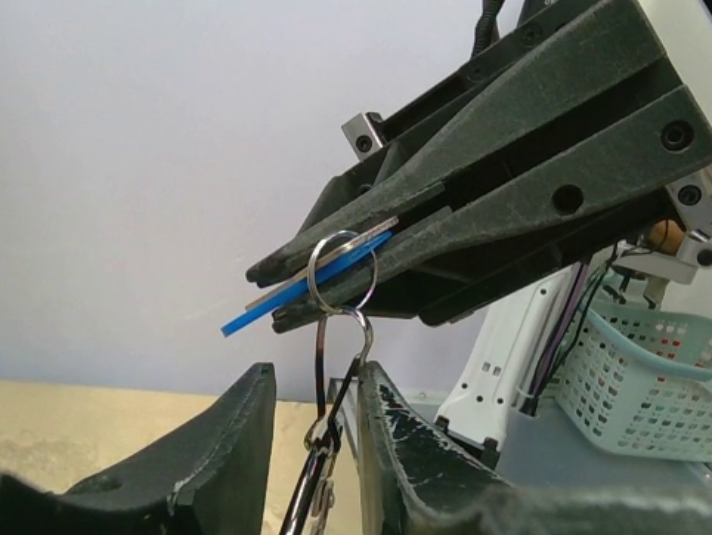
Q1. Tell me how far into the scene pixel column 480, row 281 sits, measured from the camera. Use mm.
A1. 184 mm.

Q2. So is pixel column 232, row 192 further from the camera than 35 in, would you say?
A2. No.

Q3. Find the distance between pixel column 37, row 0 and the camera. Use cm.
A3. 58.5 cm.

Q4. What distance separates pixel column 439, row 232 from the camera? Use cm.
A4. 13.6 cm.

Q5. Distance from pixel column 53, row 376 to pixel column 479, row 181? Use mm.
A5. 743 mm.

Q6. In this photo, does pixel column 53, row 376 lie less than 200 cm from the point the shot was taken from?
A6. Yes.

